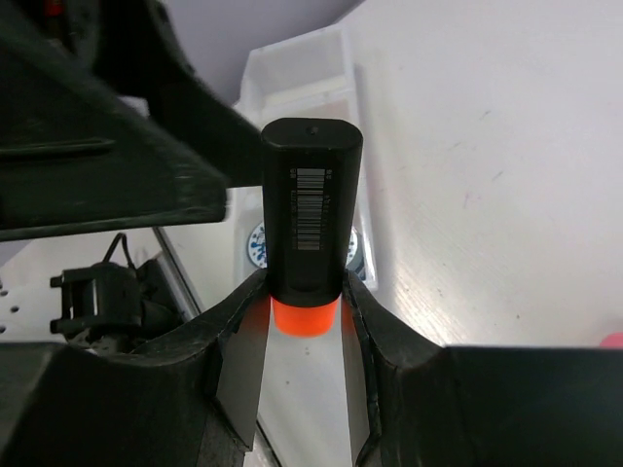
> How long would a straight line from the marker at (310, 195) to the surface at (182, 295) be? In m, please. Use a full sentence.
The segment joining the marker at (310, 195) and the surface at (182, 295) has a length of 0.461 m.
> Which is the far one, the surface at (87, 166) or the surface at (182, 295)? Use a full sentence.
Between the surface at (87, 166) and the surface at (182, 295), the greater distance from the camera belongs to the surface at (182, 295).
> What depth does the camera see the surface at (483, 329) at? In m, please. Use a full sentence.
The picture puts the surface at (483, 329) at a depth of 0.382 m.
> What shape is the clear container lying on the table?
Rectangular
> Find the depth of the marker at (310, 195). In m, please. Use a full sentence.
The camera sees the marker at (310, 195) at a depth of 0.095 m.
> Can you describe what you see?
Black gripper fingers hold a dark object with a barcode and an orange end above a pale tabletop, with a clear container behind it and other dark equipment at the left.
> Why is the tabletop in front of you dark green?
It isn't green; it's whitish.
